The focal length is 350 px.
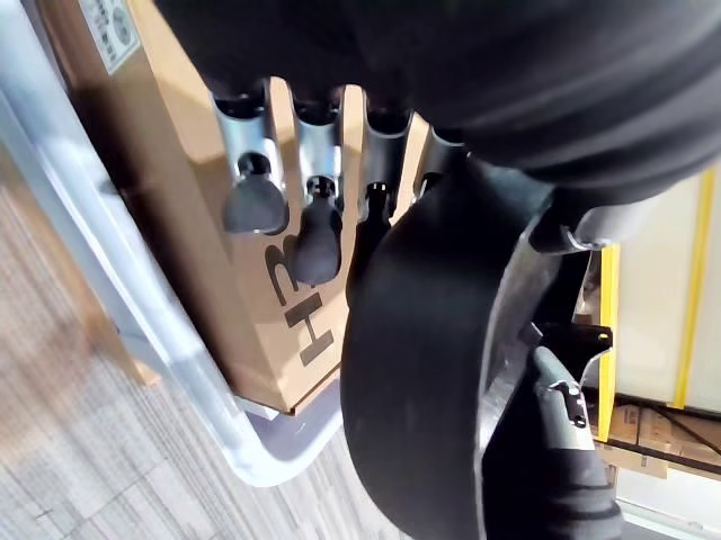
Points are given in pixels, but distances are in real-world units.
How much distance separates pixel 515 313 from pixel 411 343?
0.172 metres

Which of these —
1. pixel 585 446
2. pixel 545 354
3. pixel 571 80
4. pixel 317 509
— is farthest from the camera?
pixel 317 509

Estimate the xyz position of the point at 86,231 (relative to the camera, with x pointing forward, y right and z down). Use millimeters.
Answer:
(223, -178, -38)

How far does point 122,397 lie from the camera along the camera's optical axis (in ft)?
2.166

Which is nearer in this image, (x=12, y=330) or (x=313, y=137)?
(x=313, y=137)

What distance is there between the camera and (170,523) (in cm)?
73.6

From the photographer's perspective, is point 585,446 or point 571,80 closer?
point 571,80

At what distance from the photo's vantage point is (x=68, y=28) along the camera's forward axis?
0.201 metres

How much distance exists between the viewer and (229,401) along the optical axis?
0.292m

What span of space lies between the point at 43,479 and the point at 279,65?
2.627ft

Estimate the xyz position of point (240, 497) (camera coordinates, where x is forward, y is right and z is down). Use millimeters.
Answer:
(864, -312, 507)

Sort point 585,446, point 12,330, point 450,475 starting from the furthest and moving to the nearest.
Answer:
point 12,330 > point 585,446 > point 450,475

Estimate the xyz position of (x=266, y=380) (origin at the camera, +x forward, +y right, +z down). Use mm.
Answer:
(267, -77, 68)

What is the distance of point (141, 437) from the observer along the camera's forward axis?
2.261 ft

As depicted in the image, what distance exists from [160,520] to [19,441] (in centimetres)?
31.5

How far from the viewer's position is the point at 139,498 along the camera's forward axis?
0.688m

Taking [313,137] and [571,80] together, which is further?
[313,137]

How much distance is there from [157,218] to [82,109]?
81 mm

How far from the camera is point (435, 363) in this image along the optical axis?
95 mm

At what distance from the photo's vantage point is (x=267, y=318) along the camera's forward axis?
0.806 ft

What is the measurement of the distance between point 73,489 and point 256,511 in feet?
1.410

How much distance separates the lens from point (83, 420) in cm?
61.6

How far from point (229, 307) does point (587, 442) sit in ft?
0.756
